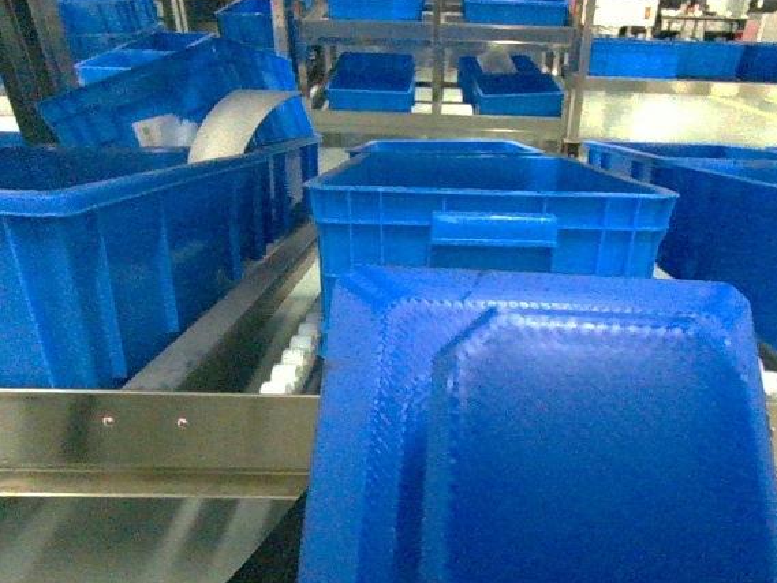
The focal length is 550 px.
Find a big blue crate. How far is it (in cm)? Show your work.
Position in the image: (529, 213)
Edges: (320, 235), (675, 196)
Size in pixels = √((675 - 320)² + (235 - 196)²) = 357 px
True size ≈ 30.2 cm
Depth = focal length × true size / size in pixels = 550 × 30.2 / 357 = 46.5 cm
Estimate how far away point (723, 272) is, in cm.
67.4
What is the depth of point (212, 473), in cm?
43.6
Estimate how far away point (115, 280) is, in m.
0.441
